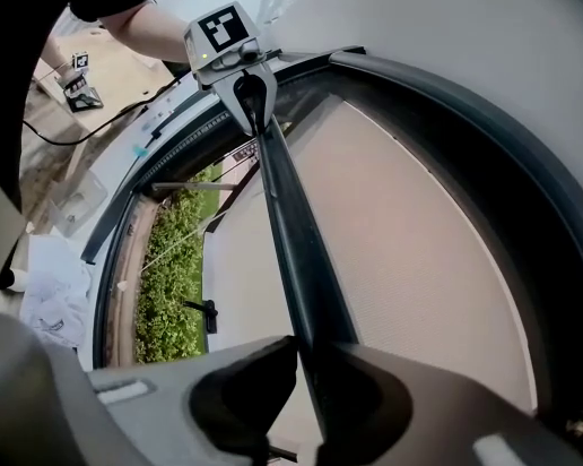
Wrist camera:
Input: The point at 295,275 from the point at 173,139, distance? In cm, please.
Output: 61.1cm or so.
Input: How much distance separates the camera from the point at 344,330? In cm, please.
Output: About 10.5cm from the camera.
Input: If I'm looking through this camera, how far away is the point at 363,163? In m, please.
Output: The depth is 0.329m.
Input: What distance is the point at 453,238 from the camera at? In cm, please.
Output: 18.2cm.
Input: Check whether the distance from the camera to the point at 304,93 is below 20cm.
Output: No
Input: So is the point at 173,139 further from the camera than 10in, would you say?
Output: Yes
